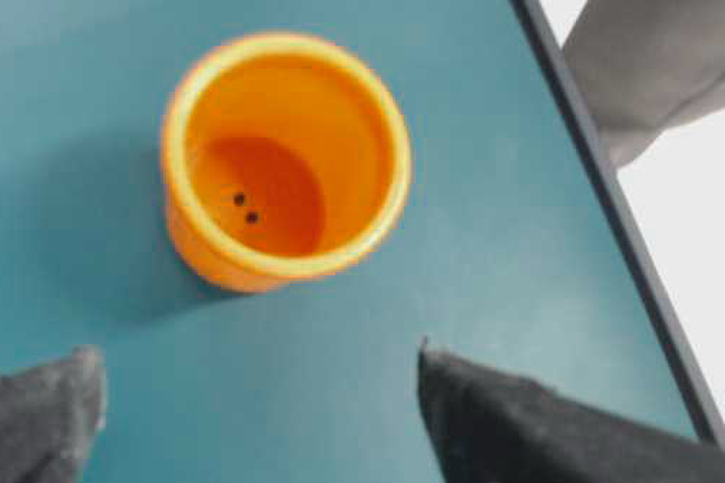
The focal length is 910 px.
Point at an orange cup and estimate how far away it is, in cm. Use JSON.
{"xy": [287, 165], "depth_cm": 27.5}
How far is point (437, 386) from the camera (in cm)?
14.0
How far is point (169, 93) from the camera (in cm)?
27.6
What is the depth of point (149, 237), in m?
0.268
